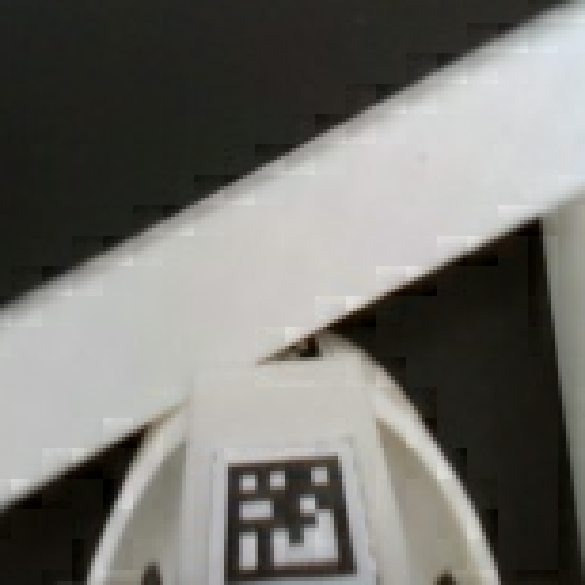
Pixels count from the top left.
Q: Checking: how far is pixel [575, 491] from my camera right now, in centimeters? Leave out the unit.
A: 16.5
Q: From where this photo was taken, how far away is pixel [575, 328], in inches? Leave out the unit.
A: 5.9
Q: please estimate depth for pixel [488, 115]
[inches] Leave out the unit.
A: 5.0
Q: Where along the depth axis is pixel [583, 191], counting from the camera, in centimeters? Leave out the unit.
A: 13.5
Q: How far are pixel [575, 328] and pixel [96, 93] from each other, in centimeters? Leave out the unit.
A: 12.1
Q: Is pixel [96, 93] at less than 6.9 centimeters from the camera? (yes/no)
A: no
